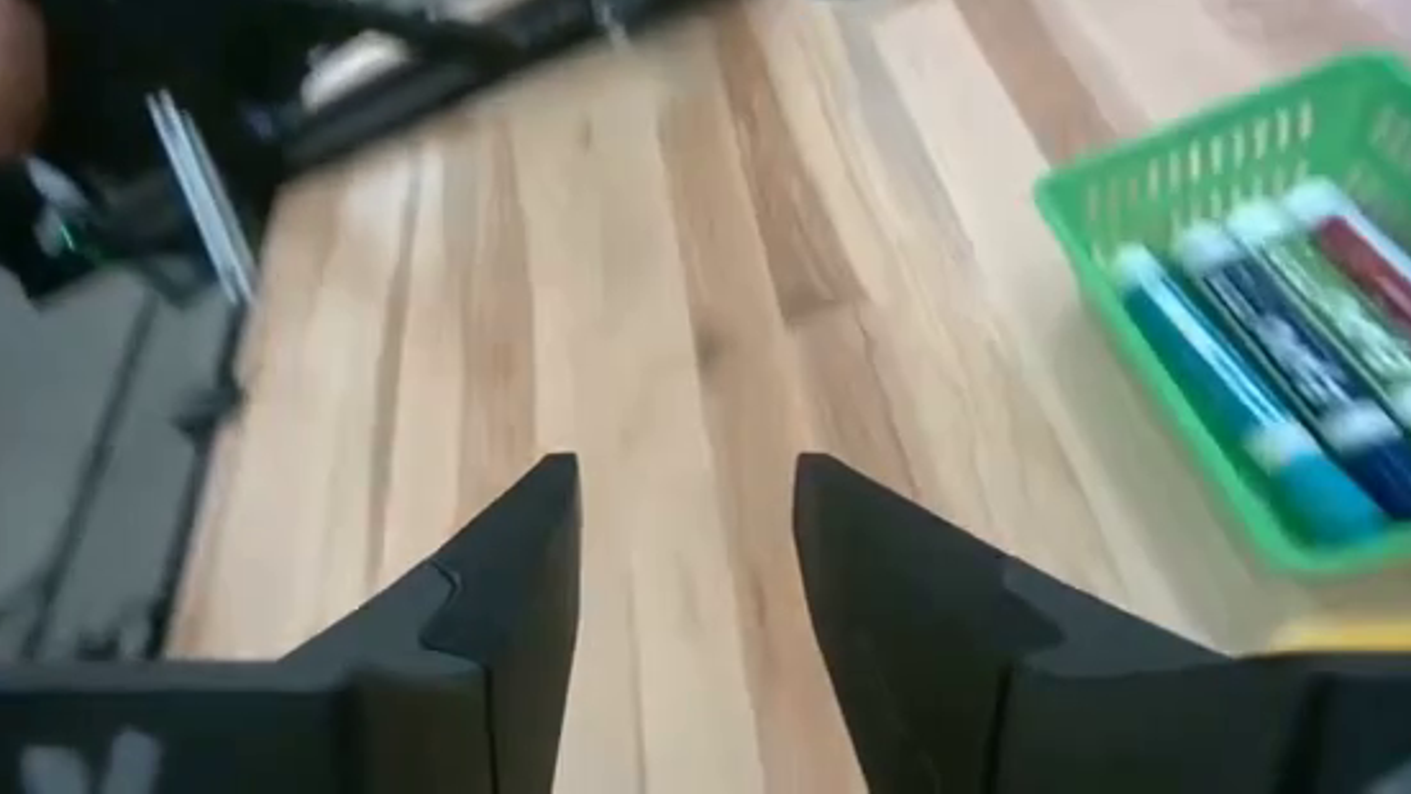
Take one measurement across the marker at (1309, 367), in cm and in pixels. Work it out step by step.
True span ≈ 2.1 cm
Endpoints: (1283, 390), (1333, 347)
Apparent span = √((1333 - 1283)² + (390 - 347)²) = 66 px
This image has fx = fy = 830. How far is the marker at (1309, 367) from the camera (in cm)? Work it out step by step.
Distance from the camera = focal length · true span / apparent span = 830 · 2.1 / 66 = 26.4 cm
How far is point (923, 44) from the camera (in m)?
0.442
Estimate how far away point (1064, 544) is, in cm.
28.4
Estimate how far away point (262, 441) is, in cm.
50.8
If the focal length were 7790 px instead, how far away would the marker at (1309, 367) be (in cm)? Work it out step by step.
Distance from the camera = focal length · true span / apparent span = 7790 · 2.1 / 66 = 247.9 cm
